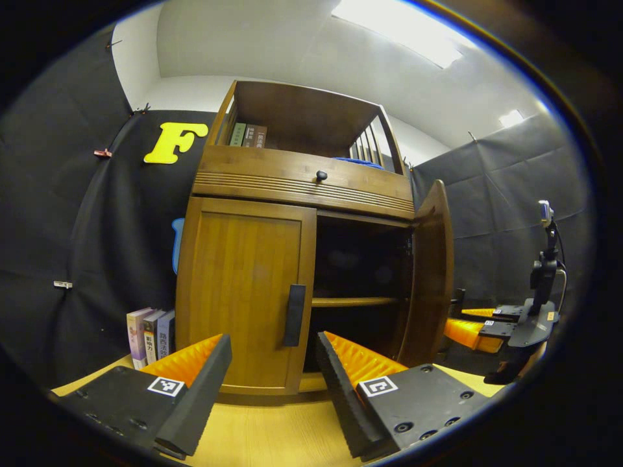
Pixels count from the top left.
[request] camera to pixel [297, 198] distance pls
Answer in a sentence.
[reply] Relative to the camera, pixel [297, 198] sits at a depth of 0.439 m.
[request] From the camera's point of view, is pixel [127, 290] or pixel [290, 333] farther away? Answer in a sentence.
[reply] Given pixel [290, 333] and pixel [127, 290], the farther one from the lens is pixel [127, 290].
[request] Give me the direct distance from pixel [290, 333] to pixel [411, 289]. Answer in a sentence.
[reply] Going straight from pixel [290, 333] to pixel [411, 289] covers 0.323 m.
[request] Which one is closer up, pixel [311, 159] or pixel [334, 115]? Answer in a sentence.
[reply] In the depth comparison of pixel [311, 159] and pixel [334, 115], the closer one is pixel [311, 159].
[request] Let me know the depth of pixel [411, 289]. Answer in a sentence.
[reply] Pixel [411, 289] lies at roughly 0.473 m from the camera.
